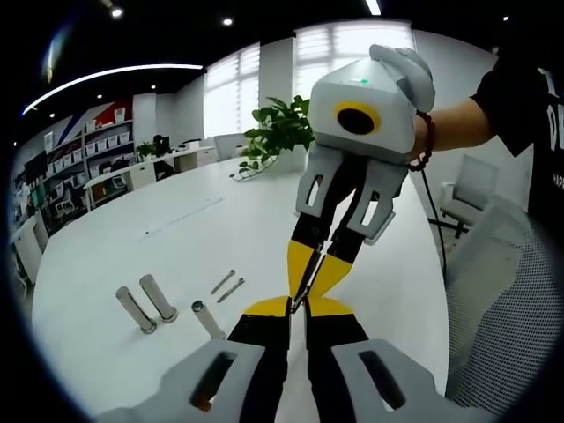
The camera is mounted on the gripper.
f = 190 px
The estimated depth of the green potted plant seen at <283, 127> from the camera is 725 mm.
